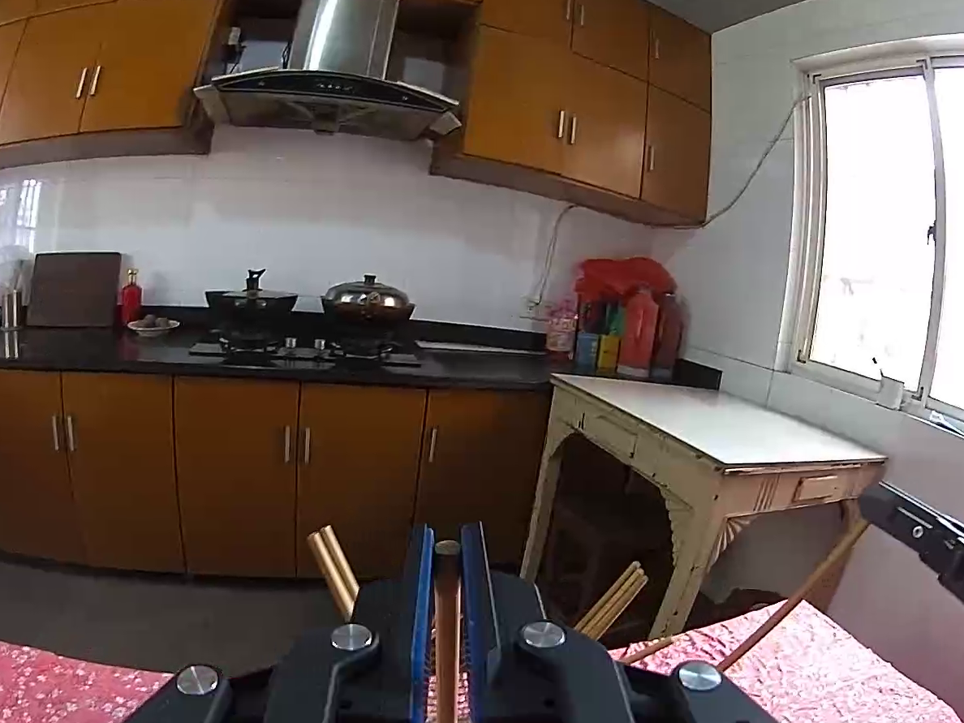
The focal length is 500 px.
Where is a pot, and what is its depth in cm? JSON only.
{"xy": [367, 301], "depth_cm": 158.7}
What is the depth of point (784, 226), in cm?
146.8
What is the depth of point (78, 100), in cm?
107.8
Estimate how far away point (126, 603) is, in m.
1.280
